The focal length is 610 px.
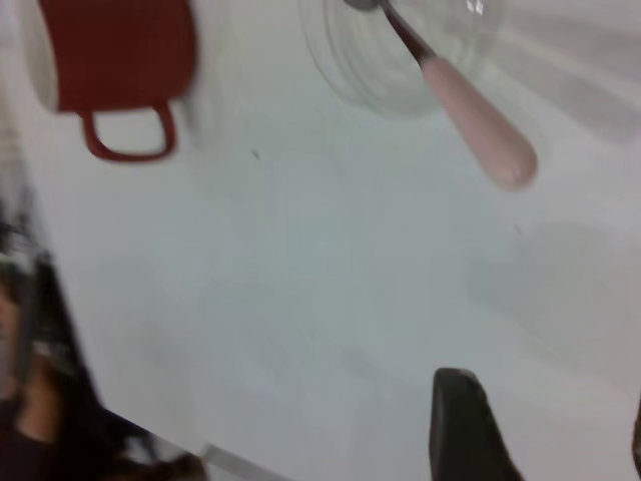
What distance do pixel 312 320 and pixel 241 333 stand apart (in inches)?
4.18

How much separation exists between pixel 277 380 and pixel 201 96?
198mm

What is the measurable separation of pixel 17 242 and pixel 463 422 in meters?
1.75

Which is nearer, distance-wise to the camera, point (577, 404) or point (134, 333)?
point (577, 404)

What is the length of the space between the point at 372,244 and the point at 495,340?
0.07 meters

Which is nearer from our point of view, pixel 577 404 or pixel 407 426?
pixel 577 404

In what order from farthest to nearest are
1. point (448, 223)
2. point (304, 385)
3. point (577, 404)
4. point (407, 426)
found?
point (304, 385) > point (407, 426) > point (448, 223) > point (577, 404)

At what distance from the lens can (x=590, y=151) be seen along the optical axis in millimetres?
192

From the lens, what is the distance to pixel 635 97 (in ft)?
0.58

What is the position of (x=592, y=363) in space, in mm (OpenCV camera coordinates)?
(97, 41, 216)

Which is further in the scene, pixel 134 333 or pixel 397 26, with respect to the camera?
pixel 134 333

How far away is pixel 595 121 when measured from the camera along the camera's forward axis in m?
0.19

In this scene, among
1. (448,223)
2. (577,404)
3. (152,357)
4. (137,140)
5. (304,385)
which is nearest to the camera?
(577,404)

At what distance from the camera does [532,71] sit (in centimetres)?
19.9

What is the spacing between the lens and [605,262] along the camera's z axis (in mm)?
200

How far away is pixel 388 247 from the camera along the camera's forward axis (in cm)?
28.5

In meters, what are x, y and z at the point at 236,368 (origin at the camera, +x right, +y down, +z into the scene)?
(-0.062, 0.096, 0.479)

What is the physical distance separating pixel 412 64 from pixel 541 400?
0.462 feet

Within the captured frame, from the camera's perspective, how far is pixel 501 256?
0.23 metres

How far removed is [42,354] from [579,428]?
5.328 feet

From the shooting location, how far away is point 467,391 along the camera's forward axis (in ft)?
0.37

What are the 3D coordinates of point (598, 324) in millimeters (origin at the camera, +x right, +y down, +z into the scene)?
(96, 27, 210)

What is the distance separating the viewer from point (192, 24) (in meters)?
0.37
